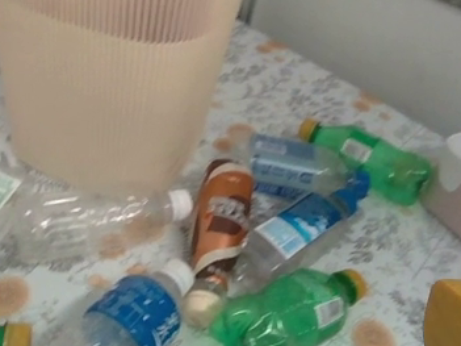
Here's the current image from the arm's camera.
Which is closer to the tips of the gripper's fingers, the brown bottle near <219, 219> or the green bottle near <284, 316>?
The green bottle.

If the robot picked up the brown bottle near <219, 219>, would it need to carry it left or right to reach the blue-label bottle near <128, 325>?
Left.

Which way, up or down in the image, would the blue-label bottle near <128, 325> have to slide to end up at the brown bottle near <219, 219>?
Up.

